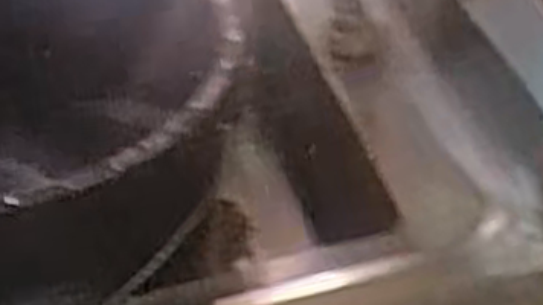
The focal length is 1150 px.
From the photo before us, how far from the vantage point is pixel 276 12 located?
42.51 inches

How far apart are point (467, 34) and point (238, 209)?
1.037 feet

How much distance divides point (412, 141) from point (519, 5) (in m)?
0.19

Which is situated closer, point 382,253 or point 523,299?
point 523,299

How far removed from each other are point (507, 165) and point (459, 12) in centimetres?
14.7

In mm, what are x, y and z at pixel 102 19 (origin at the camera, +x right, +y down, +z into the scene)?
(-134, -106, 920)

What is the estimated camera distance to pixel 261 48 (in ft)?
3.68

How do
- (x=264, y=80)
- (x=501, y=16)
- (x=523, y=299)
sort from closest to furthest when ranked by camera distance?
(x=523, y=299) → (x=501, y=16) → (x=264, y=80)

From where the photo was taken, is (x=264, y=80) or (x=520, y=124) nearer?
(x=520, y=124)

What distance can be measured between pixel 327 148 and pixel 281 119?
0.06 m

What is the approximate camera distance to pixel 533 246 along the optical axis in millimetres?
716

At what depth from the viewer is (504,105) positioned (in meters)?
0.94

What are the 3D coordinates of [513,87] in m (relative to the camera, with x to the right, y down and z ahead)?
(0.193, -0.052, 0.925)

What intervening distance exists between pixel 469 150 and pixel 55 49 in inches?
14.04

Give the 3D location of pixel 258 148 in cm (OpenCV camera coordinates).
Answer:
(-1.3, -0.4, 113.5)

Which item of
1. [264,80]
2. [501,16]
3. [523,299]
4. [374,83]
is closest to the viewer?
[523,299]

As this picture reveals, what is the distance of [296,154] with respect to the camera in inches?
49.81

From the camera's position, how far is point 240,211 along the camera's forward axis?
1119mm

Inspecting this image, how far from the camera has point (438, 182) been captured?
1011 millimetres

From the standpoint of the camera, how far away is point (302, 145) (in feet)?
4.08

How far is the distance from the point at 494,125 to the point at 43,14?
1.242 ft

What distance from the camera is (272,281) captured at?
2.522 ft

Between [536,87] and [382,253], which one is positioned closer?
[382,253]
